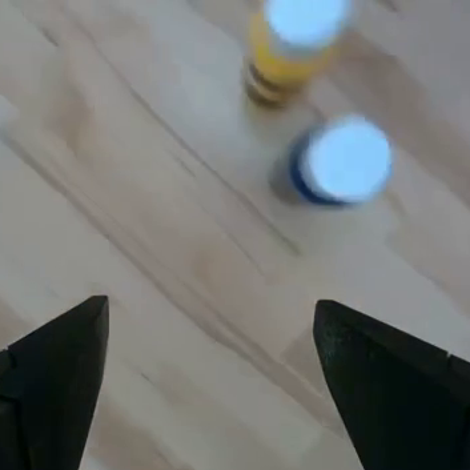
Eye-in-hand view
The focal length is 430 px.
Question: If the photo is cropped starting at the lower edge, would the small yellow black-banded paint bottle at 298,25 be removed before the white cap at 346,161?
Answer: no

Question: Viewing this photo on a small screen that starts at the top and scrolls down, which of the small yellow black-banded paint bottle at 298,25 or the white cap at 346,161 comes into view first?
Answer: the small yellow black-banded paint bottle

